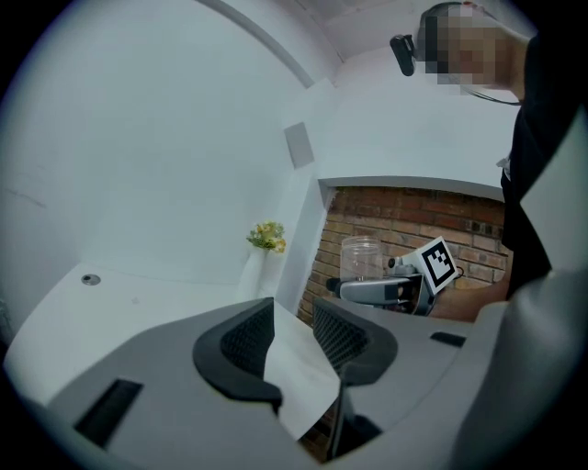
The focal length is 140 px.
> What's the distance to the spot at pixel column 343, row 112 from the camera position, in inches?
28.0 in
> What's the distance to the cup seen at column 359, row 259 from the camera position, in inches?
8.0 in
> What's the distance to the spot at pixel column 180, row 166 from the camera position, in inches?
15.2 in
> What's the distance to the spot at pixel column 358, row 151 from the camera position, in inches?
23.1 in
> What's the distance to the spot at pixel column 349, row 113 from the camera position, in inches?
26.6 in
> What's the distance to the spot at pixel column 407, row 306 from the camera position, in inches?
5.8 in
